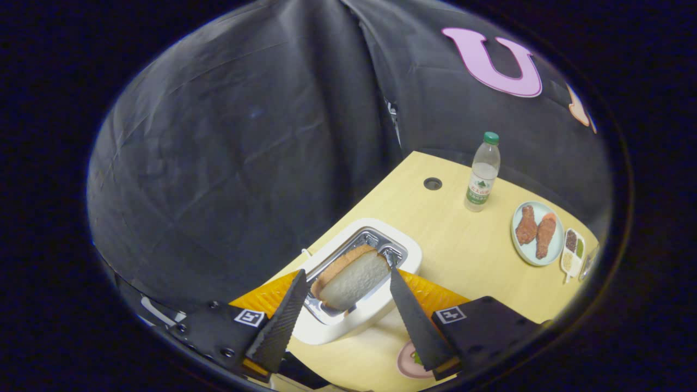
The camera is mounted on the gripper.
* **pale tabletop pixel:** (468, 256)
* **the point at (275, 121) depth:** 403 millimetres
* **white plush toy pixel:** not in the image
